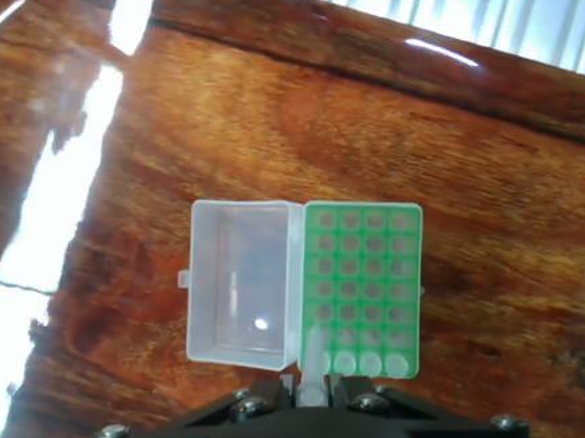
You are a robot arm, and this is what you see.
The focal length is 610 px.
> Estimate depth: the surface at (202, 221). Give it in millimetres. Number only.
498
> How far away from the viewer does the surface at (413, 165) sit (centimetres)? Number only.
56.9
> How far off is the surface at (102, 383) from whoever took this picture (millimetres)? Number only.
591
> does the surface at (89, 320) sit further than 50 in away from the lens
No.
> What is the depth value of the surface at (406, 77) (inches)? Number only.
22.5
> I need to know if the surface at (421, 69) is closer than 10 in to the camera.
No.
